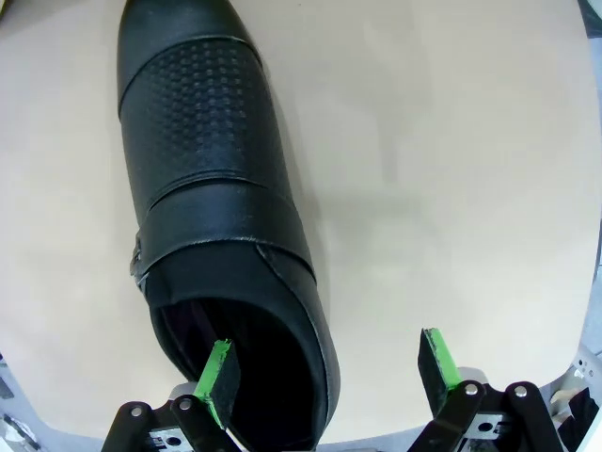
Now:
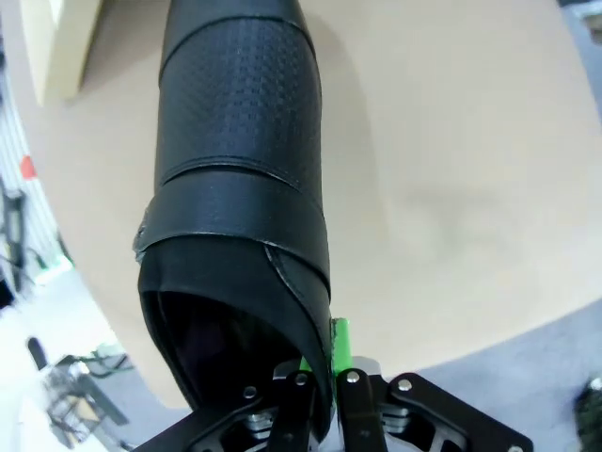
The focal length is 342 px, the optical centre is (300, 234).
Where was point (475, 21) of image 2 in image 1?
[516, 65]
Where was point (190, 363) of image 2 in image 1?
on the gripper
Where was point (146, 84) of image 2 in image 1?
[73, 34]
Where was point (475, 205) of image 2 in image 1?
[456, 281]
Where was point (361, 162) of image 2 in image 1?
[334, 204]
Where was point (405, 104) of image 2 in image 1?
[410, 142]
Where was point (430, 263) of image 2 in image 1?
[387, 337]
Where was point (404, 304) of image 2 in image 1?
[346, 377]
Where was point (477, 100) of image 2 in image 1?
[493, 159]
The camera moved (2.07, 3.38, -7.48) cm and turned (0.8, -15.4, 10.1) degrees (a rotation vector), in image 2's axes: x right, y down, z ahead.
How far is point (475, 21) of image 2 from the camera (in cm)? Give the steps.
Match in image 1: (516, 65)
Lens distortion: too large to triangulate
Depth ≈ 20.5 cm
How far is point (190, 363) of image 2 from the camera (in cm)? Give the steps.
Match in image 1: it moves with the camera, so can't triangulate
Depth ≈ 11.7 cm
